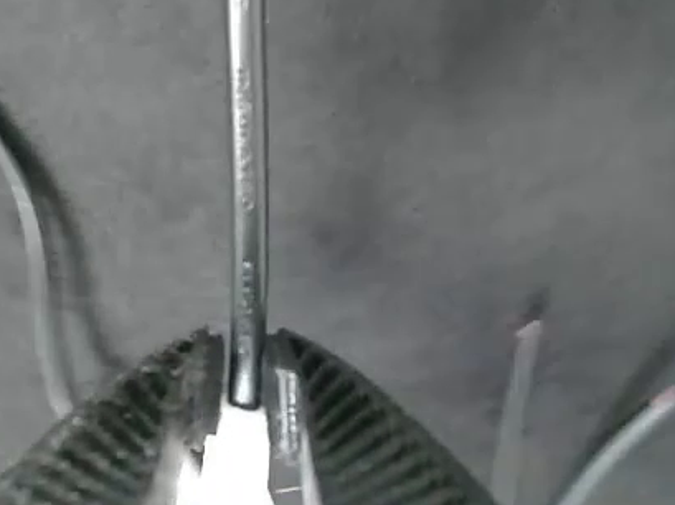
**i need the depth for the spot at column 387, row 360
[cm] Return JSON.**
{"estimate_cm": 17.7}

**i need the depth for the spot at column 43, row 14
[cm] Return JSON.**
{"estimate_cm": 14.5}

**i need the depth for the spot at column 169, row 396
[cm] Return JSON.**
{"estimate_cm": 11.0}

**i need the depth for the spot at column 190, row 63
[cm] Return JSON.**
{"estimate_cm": 14.8}

